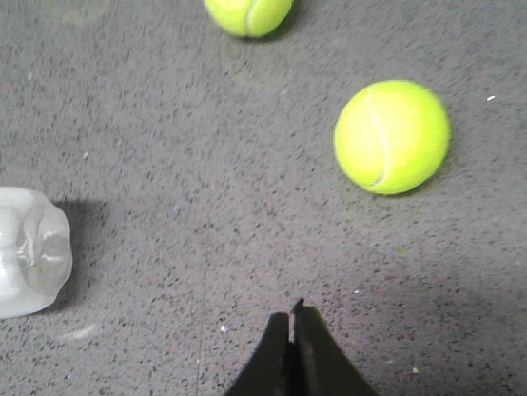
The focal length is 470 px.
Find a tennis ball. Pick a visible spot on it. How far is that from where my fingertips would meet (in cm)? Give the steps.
Where the fingertips would meet: pixel (298, 346), depth ≈ 11.7 cm
Tennis ball: pixel (391, 140), depth ≈ 25.8 cm
Ahead = object depth - fingertip depth = 25.8 - 11.7 = 14.1 cm
Right of the fingertips ≈ 5.5 cm
Down from the fingertips ≈ -7.4 cm
Distance = √(ahead² + right² + down²) = √(14.1² + 5.5² + (-7.4)²) = 16.8 cm
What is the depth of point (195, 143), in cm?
33.8
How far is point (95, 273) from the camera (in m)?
0.303
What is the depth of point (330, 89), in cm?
34.6
